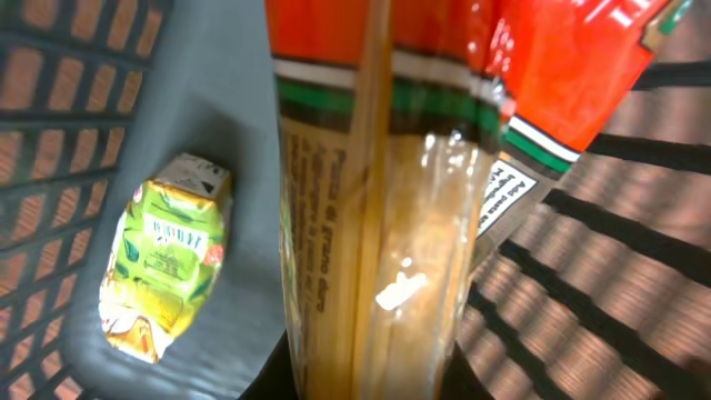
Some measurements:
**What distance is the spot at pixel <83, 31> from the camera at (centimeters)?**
16 centimeters

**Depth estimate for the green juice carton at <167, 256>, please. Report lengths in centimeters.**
22 centimeters

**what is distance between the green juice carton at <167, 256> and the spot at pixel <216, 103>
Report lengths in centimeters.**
10 centimeters

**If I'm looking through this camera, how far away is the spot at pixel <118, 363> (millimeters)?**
293 millimeters

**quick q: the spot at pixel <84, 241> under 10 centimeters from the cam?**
no

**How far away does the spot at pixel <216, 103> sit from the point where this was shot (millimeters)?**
241 millimeters

